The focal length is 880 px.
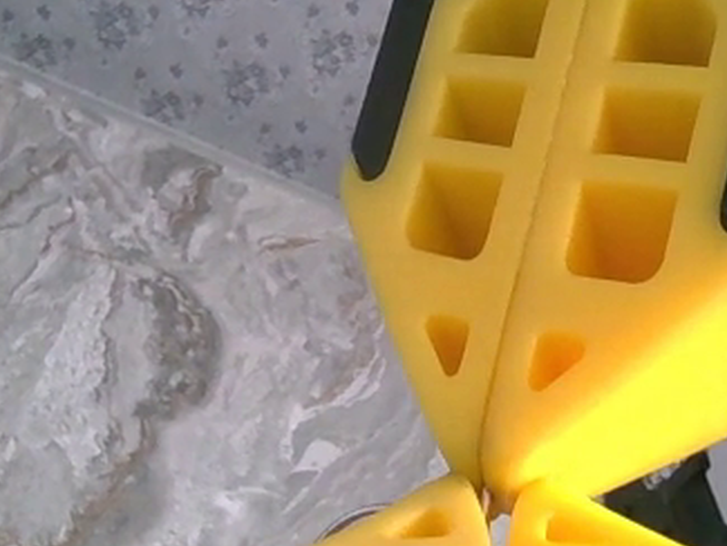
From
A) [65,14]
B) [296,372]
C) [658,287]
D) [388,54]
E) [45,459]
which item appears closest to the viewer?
[658,287]

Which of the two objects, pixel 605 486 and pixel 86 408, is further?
pixel 86 408

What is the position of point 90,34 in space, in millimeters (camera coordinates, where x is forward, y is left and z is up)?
(776, 231, 205)

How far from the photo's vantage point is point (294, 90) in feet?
2.53

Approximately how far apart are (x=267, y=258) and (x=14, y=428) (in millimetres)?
223

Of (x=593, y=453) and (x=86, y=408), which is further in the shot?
(x=86, y=408)

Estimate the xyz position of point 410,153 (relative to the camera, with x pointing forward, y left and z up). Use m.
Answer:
(0.103, -0.006, 0.014)

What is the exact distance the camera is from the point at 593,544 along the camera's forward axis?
0.08 meters

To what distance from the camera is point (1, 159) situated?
66.5 cm

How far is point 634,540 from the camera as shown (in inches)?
3.00

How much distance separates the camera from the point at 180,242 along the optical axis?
2.219 feet

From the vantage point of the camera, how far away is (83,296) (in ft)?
2.02

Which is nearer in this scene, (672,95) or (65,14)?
(672,95)

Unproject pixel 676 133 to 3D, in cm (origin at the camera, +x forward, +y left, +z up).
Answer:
(9.0, -3.4, 1.5)

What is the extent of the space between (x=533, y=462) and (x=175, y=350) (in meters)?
0.55

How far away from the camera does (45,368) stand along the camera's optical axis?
575 millimetres

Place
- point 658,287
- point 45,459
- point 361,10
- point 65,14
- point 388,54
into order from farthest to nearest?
point 65,14 > point 361,10 > point 45,459 > point 388,54 > point 658,287

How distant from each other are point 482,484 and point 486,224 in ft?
0.10

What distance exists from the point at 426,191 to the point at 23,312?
1.769ft

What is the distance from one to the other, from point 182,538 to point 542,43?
0.49m

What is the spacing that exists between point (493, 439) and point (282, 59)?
2.289 feet

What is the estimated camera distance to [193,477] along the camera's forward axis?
56.3 cm

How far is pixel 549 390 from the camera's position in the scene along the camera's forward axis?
0.288 ft
